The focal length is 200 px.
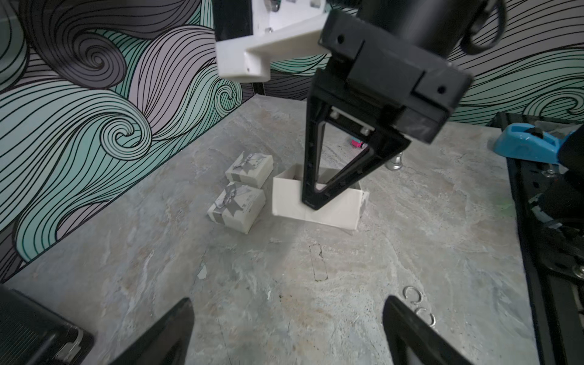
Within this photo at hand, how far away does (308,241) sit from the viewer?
335 mm

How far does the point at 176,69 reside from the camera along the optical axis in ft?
1.797

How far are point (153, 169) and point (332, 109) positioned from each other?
591mm

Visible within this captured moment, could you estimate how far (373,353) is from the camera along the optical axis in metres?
0.231

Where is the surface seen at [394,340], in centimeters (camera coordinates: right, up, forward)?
(4.4, -5.9, 8.4)

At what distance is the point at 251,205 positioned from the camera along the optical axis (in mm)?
355

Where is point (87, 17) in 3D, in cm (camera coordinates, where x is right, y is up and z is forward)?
(-38.9, 30.6, 39.6)

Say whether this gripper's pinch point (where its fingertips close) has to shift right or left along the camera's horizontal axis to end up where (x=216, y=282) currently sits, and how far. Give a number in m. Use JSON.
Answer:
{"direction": "left", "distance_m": 0.108}

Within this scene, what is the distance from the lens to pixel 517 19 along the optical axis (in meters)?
0.409

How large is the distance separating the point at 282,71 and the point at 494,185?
0.638 metres

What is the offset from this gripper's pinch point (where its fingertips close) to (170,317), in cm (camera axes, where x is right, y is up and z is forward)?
(-4.5, 0.4, -1.8)

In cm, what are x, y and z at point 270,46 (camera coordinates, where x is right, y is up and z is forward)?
(-1.1, 8.2, 12.8)

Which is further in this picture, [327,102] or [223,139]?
[223,139]

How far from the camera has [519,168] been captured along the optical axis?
37.9cm

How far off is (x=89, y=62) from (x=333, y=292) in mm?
612

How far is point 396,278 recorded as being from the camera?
281 mm

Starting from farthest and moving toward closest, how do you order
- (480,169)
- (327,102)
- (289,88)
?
1. (289,88)
2. (480,169)
3. (327,102)

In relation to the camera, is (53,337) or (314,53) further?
(53,337)

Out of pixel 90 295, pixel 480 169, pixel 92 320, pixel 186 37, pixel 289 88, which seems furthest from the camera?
pixel 289 88

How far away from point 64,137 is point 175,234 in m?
0.299

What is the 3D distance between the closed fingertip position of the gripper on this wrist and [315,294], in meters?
0.208

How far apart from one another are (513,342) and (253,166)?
0.427 meters

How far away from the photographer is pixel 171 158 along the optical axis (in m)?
0.550

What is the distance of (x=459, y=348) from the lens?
0.225m

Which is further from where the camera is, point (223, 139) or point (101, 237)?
point (223, 139)

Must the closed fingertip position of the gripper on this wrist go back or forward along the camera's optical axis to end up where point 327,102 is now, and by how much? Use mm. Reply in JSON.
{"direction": "forward", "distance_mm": 27}

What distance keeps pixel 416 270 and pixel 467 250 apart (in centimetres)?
8.3
